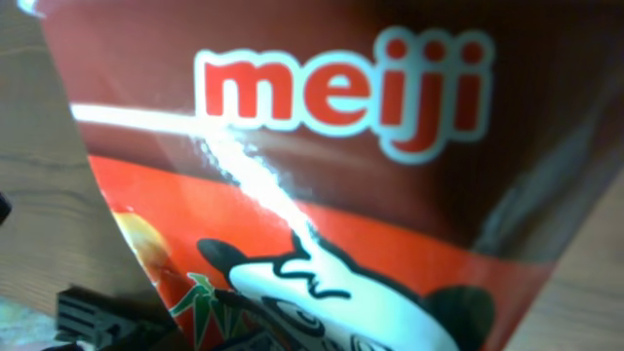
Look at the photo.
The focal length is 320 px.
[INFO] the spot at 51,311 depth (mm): 523
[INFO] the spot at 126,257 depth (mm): 455
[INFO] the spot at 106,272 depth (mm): 471
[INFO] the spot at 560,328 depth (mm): 266
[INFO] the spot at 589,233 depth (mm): 257
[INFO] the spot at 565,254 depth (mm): 263
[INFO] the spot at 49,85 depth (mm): 513
